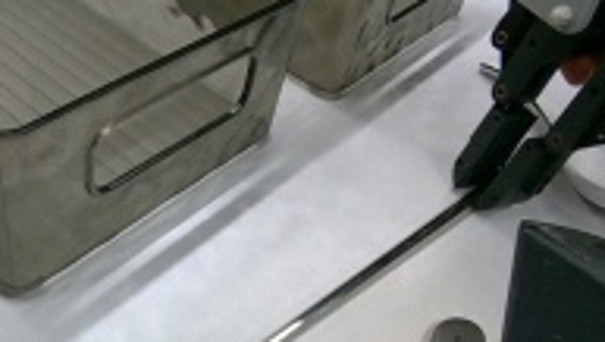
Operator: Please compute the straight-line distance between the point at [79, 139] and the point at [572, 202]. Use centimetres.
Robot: Around 23.5 cm
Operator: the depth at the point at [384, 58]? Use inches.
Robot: Around 14.9 in
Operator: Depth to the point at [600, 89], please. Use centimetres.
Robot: Around 27.2 cm
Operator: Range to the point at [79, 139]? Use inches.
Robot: Around 7.9 in
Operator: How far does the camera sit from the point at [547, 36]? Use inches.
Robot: Around 10.8 in
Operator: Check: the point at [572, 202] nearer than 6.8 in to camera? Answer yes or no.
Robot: No
